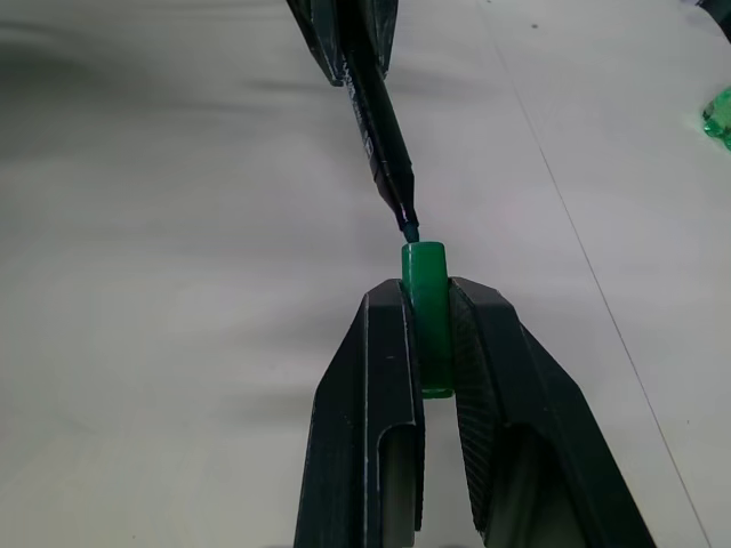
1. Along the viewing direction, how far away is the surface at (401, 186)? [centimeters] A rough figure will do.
Somewhere near 11 centimeters.
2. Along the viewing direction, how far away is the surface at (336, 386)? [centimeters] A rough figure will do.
Somewhere near 7 centimeters.
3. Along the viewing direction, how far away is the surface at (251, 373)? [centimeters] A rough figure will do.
Somewhere near 19 centimeters.
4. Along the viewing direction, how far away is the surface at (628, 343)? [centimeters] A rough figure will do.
Somewhere near 26 centimeters.
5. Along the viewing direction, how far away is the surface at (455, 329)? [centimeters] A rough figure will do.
Somewhere near 9 centimeters.
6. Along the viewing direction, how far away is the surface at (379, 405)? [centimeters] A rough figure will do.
Somewhere near 6 centimeters.
